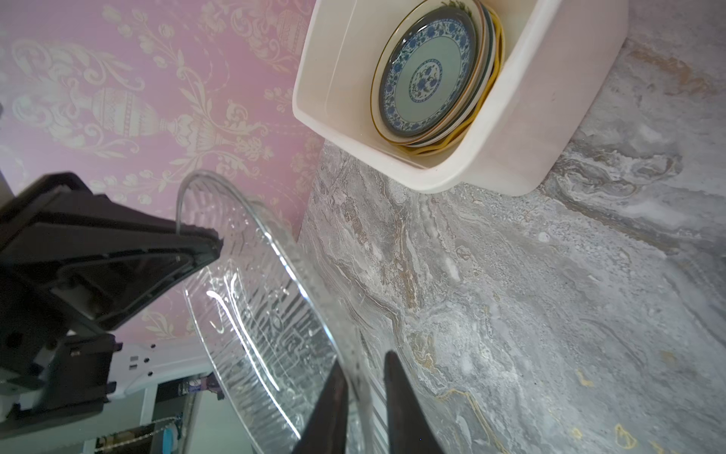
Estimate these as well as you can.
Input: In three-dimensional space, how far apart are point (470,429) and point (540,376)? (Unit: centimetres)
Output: about 11.2 centimetres
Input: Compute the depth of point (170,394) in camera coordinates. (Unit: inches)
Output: about 34.2 inches
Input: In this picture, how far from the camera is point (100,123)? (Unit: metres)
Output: about 0.482 metres
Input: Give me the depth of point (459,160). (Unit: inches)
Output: about 6.2 inches
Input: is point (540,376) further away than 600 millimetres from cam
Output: no
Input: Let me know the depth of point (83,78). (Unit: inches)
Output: about 17.8 inches
